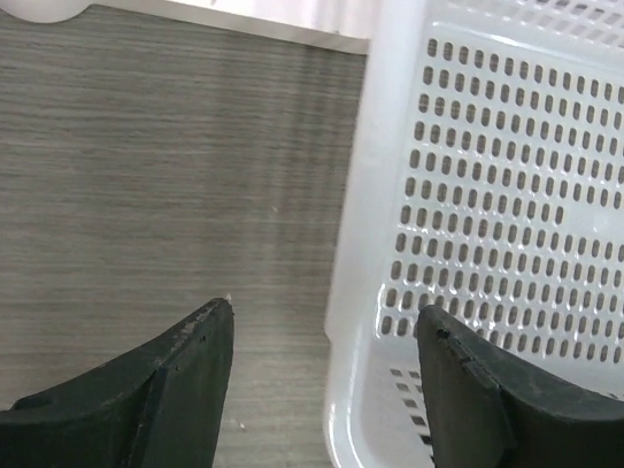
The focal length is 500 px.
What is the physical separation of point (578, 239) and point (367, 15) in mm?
178

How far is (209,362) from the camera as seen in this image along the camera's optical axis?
121mm

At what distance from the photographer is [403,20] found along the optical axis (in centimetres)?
16.9

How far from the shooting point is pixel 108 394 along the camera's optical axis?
0.076 metres

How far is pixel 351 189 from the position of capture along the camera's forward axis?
0.557 feet

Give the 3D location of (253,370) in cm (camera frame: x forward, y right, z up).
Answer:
(27.2, -3.2, -7.5)

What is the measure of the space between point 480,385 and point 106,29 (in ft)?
0.833

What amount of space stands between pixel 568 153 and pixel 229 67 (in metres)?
0.200

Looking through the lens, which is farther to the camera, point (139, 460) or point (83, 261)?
point (83, 261)

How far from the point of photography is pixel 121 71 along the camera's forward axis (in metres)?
0.259

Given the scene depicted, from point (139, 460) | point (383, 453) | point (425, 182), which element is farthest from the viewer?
point (425, 182)

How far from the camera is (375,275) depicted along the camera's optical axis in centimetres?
16.9

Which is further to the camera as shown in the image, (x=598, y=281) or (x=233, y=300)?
(x=598, y=281)

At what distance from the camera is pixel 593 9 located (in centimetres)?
25.4

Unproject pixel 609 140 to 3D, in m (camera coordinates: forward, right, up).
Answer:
(0.290, 0.179, 0.056)

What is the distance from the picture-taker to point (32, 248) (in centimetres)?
25.6

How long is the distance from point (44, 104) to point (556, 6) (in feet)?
0.879

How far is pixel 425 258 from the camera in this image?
277 mm

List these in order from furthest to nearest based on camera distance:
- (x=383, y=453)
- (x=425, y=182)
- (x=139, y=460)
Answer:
(x=425, y=182) > (x=383, y=453) > (x=139, y=460)

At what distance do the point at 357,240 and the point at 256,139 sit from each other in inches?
4.81

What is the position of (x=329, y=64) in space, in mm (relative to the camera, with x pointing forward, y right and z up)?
(273, 10, 92)

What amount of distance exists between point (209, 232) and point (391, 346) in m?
0.118
